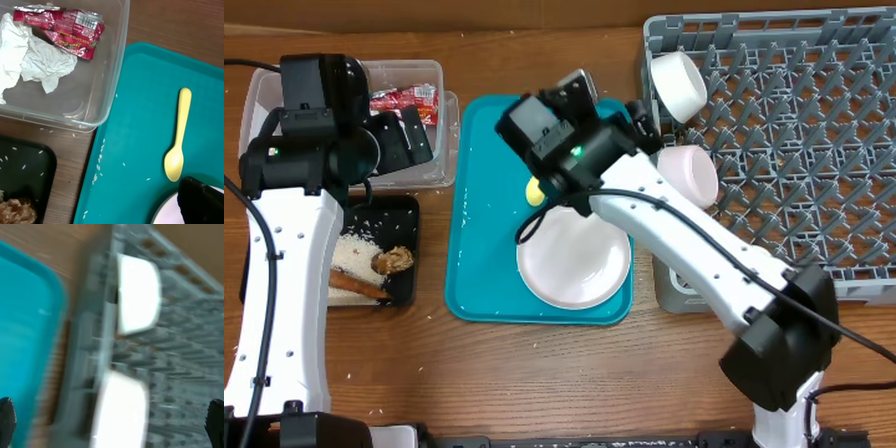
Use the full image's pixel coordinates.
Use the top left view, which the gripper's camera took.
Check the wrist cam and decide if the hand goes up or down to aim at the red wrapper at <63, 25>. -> Up
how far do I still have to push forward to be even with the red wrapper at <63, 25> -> 10.5 inches
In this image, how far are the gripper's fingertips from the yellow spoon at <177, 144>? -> 11.3 inches
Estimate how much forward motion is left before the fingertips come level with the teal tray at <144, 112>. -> 9.4 inches
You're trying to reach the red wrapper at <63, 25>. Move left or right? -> Left
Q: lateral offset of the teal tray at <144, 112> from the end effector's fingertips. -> 4.2 inches right
